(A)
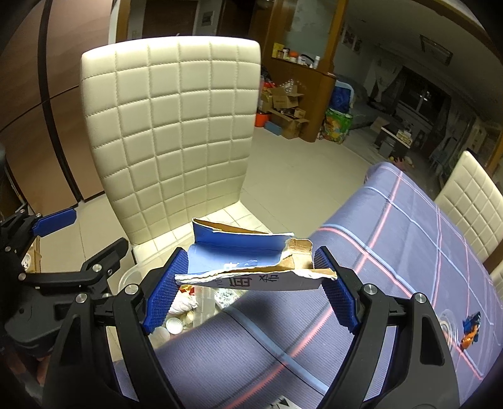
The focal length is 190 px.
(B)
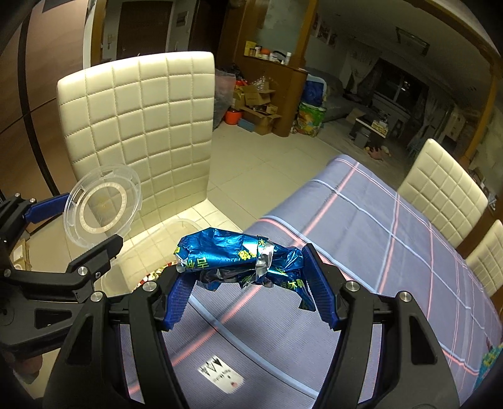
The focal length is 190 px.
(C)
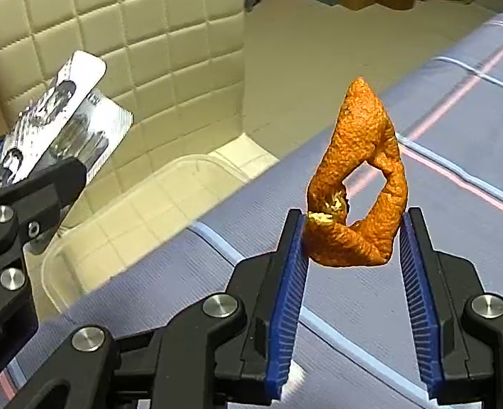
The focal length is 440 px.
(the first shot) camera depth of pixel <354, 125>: 112.0 inches
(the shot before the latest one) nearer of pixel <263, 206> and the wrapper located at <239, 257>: the wrapper located at <239, 257>
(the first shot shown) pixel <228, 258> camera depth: 4.7 inches
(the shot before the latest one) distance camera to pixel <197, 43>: 90.4 inches
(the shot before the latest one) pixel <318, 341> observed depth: 6.8 inches
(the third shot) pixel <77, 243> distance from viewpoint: 20.8 inches
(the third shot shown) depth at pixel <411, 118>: 14.3 inches
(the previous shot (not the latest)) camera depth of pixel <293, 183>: 65.3 inches
